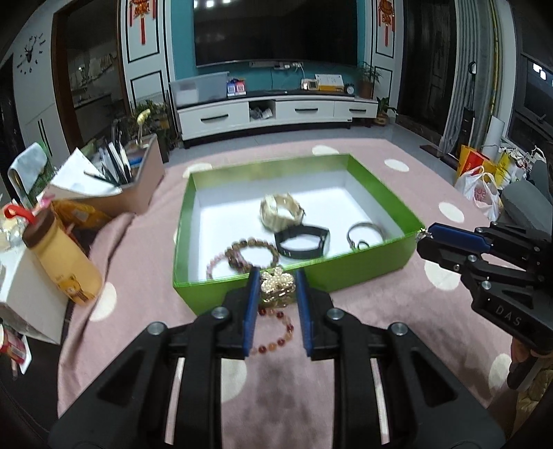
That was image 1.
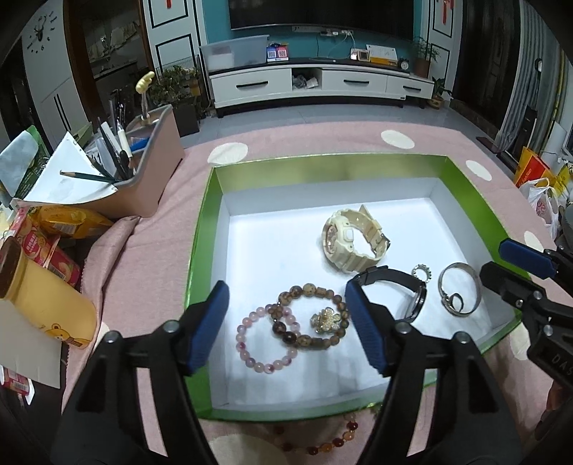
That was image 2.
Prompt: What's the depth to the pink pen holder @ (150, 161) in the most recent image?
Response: The pink pen holder @ (150, 161) in the most recent image sits 0.256 meters from the camera.

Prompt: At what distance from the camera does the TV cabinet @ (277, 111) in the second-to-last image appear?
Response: The TV cabinet @ (277, 111) in the second-to-last image sits 1.722 meters from the camera.

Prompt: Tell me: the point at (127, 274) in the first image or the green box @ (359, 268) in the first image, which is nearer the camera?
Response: Weighing the point at (127, 274) in the first image against the green box @ (359, 268) in the first image for camera distance, the nearer is the green box @ (359, 268) in the first image.

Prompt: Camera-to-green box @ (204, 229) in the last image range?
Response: From the look of it, the green box @ (204, 229) in the last image is 0.164 meters from the camera.

